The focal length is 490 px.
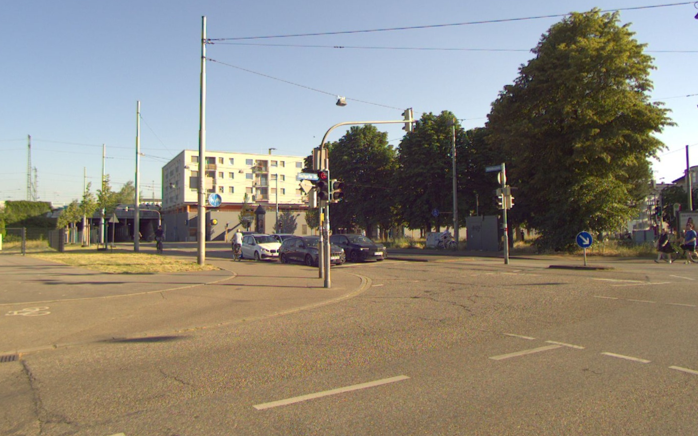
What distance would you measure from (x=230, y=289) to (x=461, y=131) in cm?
4309

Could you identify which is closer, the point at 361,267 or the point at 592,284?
the point at 592,284

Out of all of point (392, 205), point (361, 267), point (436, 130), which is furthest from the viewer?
point (392, 205)

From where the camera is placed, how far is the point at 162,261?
63.3ft

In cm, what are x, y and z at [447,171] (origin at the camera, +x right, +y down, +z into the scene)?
(956, -439, 4856)

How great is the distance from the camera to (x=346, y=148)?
55.3m

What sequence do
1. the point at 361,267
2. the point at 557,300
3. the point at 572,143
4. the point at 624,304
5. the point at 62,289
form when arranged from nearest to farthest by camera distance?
the point at 624,304
the point at 557,300
the point at 62,289
the point at 361,267
the point at 572,143

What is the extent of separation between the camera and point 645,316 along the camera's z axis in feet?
26.4

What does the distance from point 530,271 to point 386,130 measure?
42.4m

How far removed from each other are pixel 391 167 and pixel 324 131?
128 feet

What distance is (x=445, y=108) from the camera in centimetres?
5225

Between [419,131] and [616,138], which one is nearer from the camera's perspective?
[616,138]

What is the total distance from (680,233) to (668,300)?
18.7 m

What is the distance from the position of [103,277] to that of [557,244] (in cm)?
2937

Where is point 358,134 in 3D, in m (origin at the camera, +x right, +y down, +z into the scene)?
(1.02, -9.09, 54.98)

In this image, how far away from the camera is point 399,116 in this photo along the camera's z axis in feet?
60.3

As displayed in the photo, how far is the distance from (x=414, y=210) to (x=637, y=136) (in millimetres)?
23759

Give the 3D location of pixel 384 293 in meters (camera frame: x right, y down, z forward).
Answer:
(0.81, 1.71, 11.61)

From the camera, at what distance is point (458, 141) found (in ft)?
167

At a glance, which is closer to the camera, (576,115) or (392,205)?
(576,115)

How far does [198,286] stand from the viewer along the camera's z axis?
12.5 meters

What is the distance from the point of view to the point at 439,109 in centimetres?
5205

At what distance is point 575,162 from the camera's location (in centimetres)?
3372
